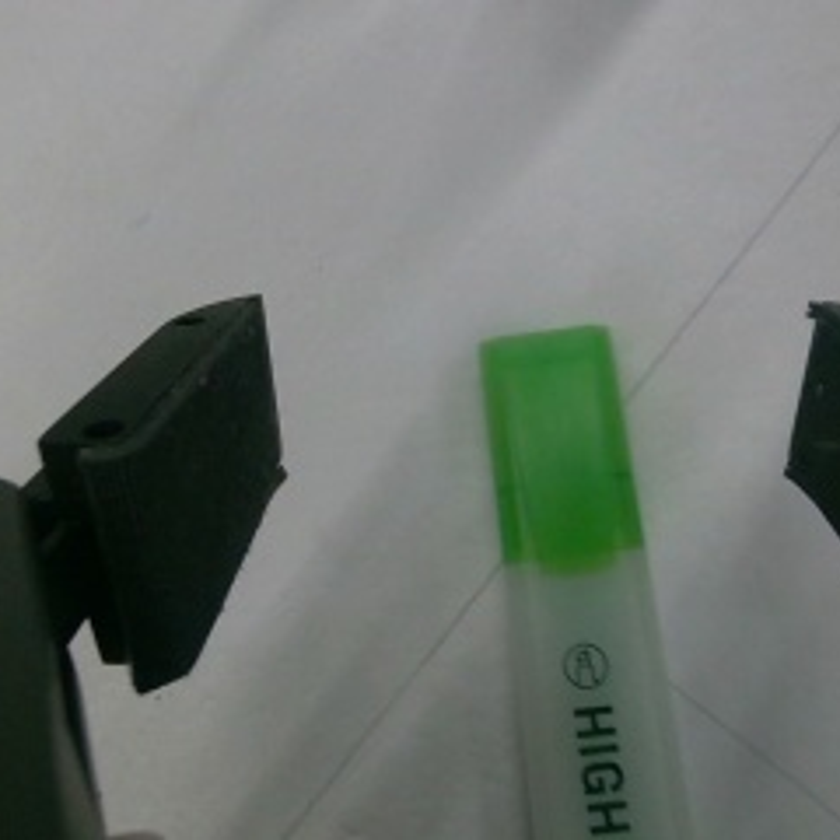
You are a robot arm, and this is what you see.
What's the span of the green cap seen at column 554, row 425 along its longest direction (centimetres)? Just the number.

4

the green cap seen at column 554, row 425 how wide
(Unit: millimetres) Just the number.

22

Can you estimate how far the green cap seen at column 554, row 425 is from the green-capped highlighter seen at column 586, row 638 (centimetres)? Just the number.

4

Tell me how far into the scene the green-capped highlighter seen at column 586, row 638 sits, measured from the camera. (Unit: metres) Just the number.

0.12

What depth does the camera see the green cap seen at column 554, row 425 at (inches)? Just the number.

5

